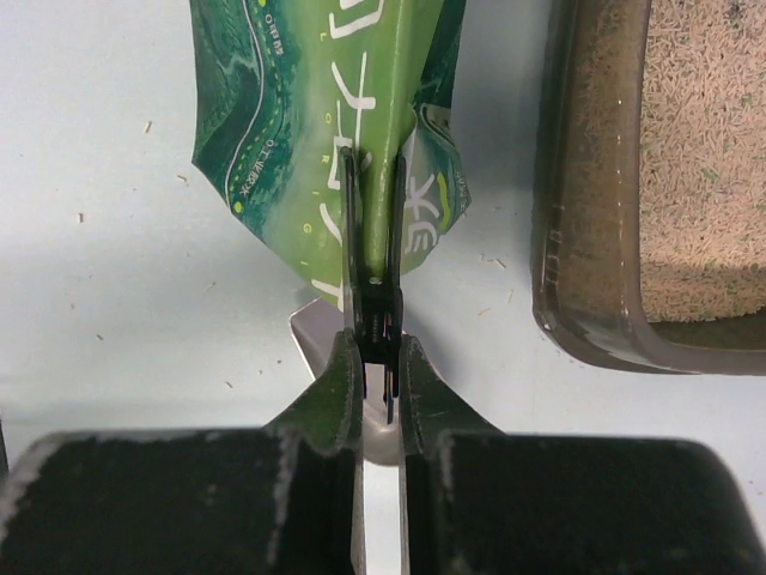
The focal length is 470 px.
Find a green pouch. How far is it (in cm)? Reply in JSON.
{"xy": [304, 78], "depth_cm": 16.8}
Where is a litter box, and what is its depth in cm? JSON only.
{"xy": [587, 238], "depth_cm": 25.9}
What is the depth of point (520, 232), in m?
0.344
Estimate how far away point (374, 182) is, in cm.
13.6
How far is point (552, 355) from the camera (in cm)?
37.5
